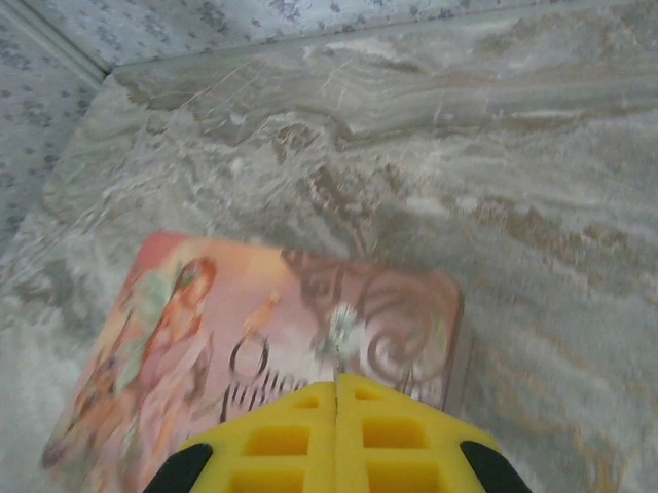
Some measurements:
How far from the camera would you say the flat pink pouch near <206, 340> is (cm)? Number only.
Answer:
25
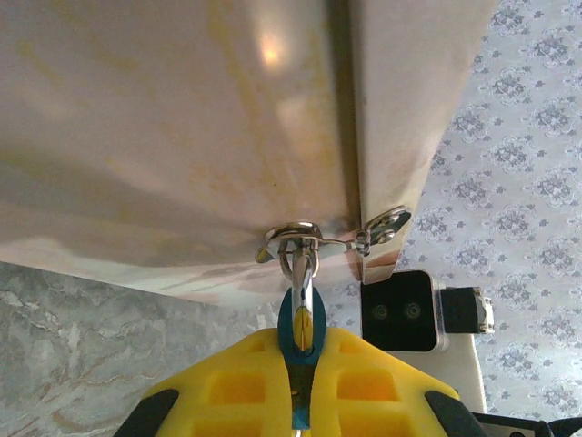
How far from the camera would you say the spot at pixel <511, 218> is (cm)? Number only.
Answer:
60
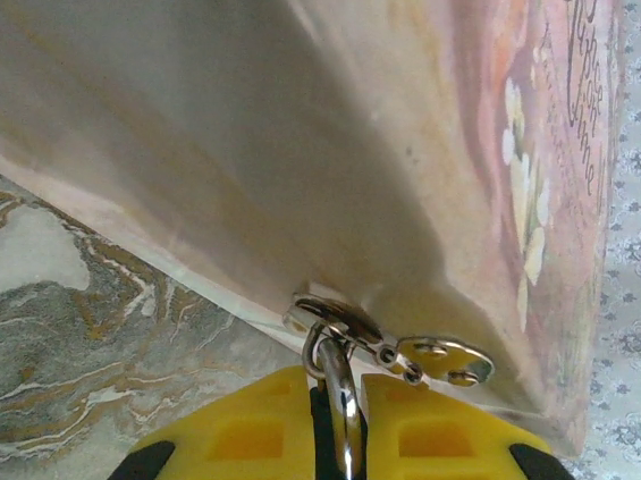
How far from the camera would you say the metal clasp near <335, 318> is (cm)? Number only.
Answer:
9
